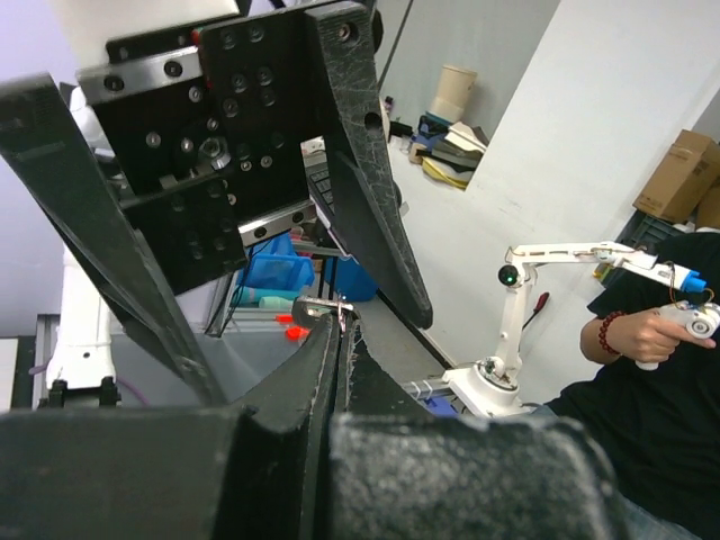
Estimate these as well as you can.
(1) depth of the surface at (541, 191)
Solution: Approximately 220.0 centimetres
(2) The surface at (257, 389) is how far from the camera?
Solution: Approximately 8.8 centimetres
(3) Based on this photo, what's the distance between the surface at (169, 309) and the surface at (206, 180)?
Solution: Approximately 6.0 centimetres
